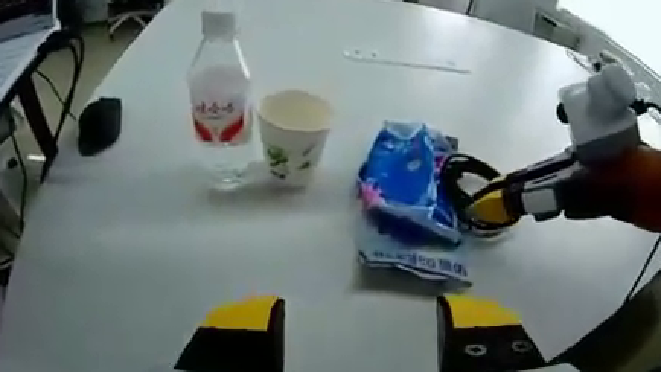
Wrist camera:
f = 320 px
- Across, is the paper cup located at [296, 116] bigger than 4 inches? (yes/no)
- No.
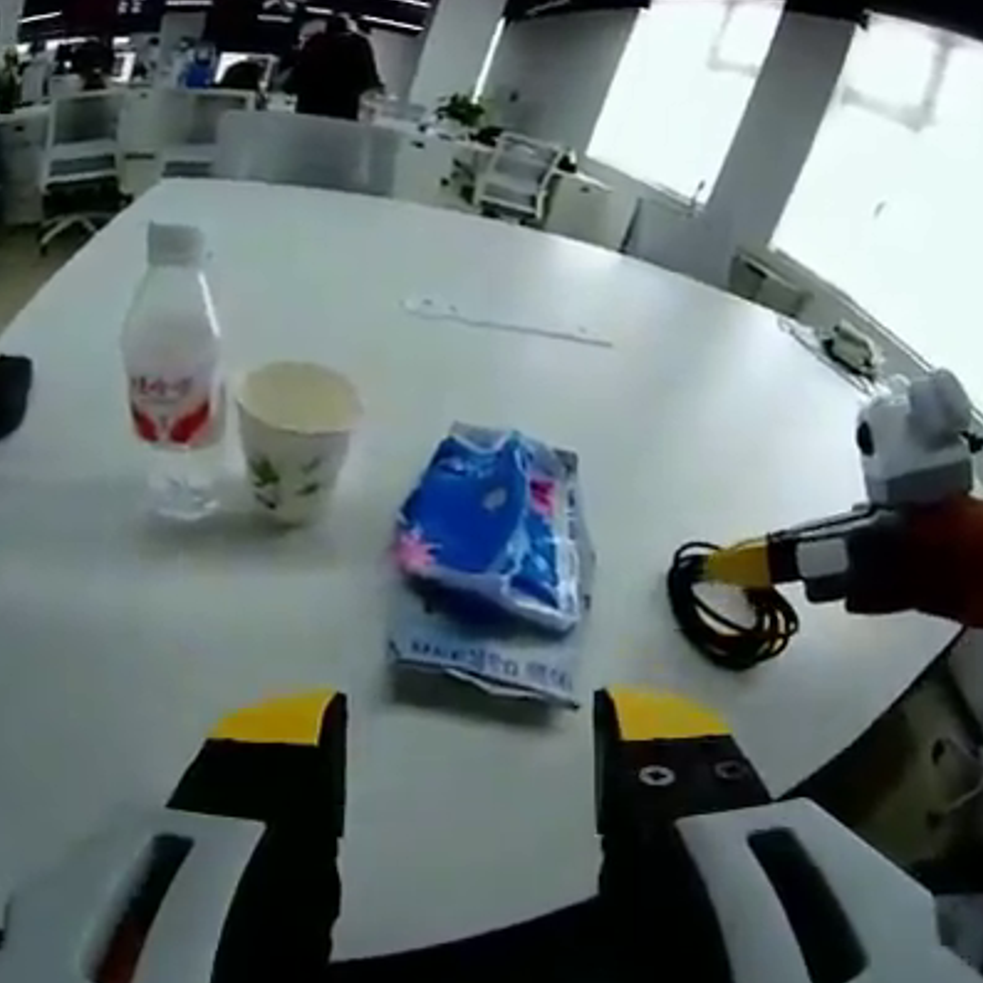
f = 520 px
- Across, is the blue plastic packet located at [486, 531] bigger than 8.7 inches? (yes/no)
- No.
